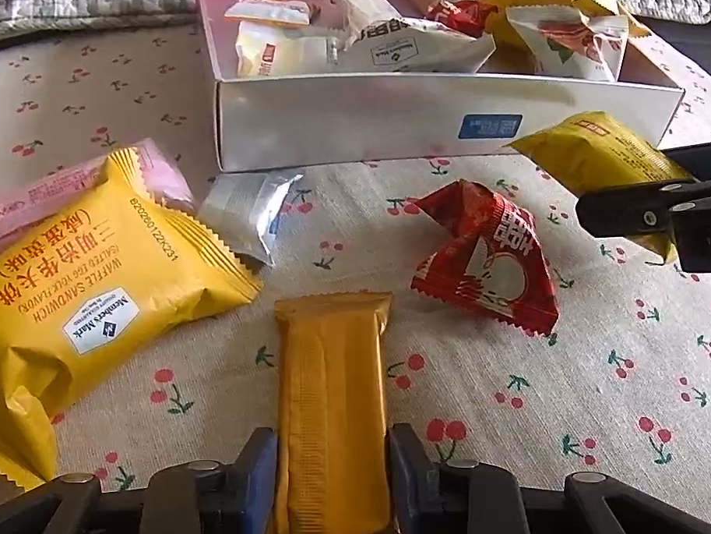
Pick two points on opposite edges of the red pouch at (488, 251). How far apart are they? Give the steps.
True span ~ 4.1 cm
Opposite edges: (467, 310), (508, 198)
Span in pixels = sqrt((508 - 467)**2 + (310 - 198)**2) = 119 px
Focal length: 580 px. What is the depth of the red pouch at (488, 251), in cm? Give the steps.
Depth = focal length * true span / span in pixels = 580 * 4.1 / 119 = 20.0 cm
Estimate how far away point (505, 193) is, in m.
0.254
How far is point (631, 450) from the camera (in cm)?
17.2
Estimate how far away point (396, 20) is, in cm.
24.2
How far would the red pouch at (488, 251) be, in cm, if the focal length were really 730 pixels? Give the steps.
Depth = focal length * true span / span in pixels = 730 * 4.1 / 119 = 25.2 cm
